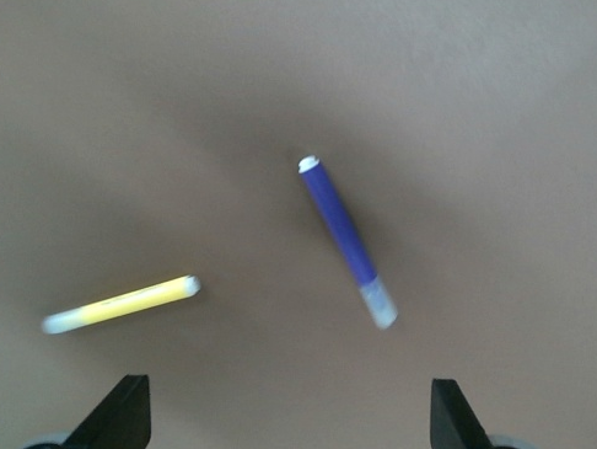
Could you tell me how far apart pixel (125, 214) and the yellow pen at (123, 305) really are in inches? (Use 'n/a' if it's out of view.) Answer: 2.8 inches
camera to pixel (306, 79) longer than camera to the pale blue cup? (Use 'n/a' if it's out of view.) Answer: n/a
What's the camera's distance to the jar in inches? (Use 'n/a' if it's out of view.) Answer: n/a
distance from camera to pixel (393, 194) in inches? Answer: 12.7 inches
